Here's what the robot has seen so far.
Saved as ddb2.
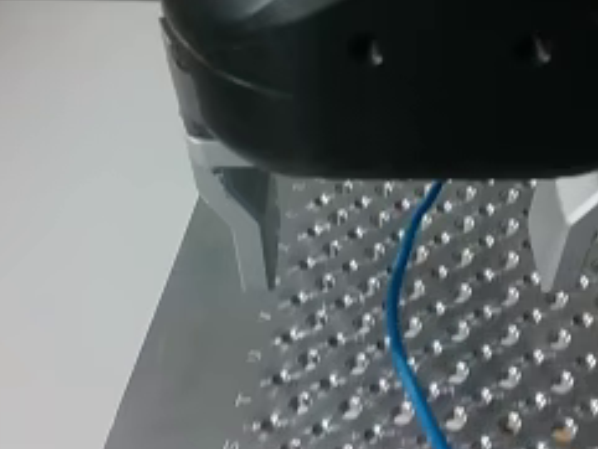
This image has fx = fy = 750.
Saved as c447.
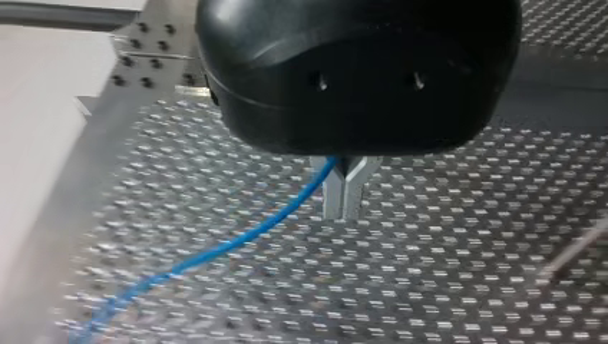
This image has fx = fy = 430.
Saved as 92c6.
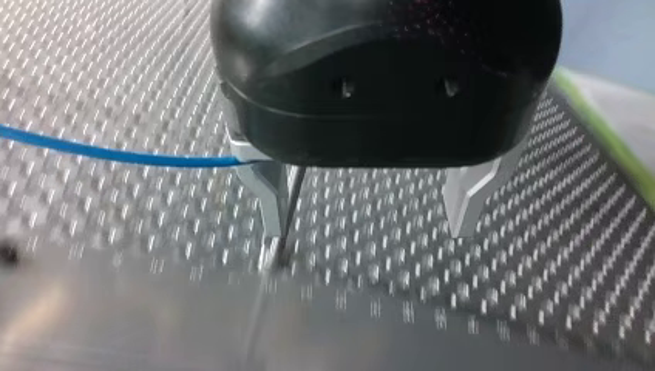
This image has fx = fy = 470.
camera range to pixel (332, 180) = 13.9 inches
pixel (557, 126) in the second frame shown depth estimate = 17.3 inches
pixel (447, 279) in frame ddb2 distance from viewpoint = 12.8 inches
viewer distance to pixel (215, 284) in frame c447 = 12.5 inches
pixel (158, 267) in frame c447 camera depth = 12.8 inches
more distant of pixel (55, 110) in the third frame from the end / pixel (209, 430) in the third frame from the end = Pixel (55, 110) in the third frame from the end
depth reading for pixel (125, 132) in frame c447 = 16.0 inches
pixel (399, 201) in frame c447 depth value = 14.5 inches
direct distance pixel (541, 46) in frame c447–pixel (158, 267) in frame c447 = 19.0 inches
